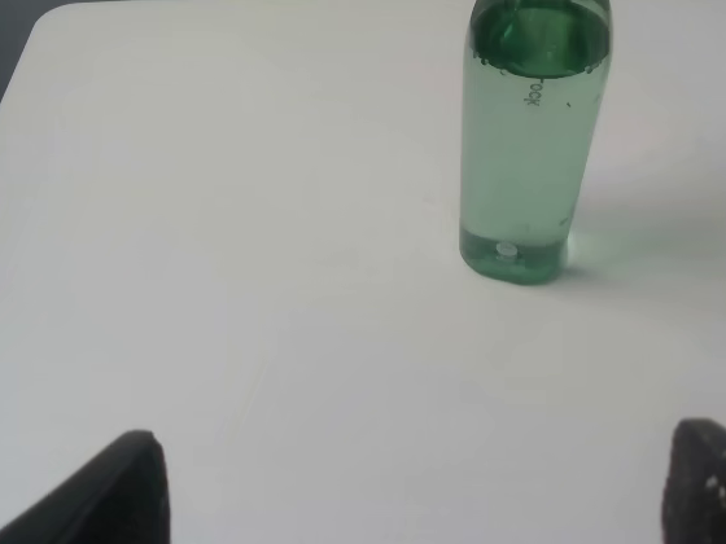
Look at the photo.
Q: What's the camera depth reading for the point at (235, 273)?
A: approximately 476 mm
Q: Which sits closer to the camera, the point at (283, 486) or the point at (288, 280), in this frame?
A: the point at (283, 486)
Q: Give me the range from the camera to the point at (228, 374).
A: approximately 433 mm
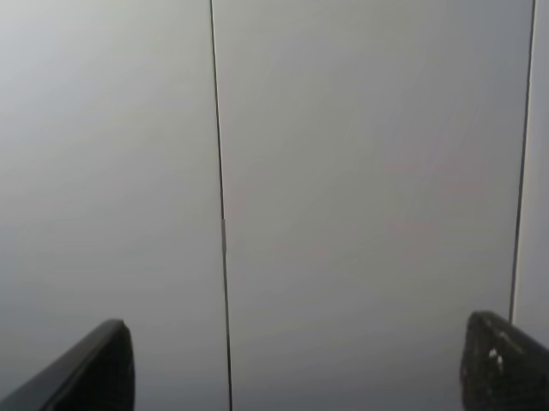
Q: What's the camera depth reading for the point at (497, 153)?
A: approximately 588 mm
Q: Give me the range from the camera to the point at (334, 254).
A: approximately 629 mm
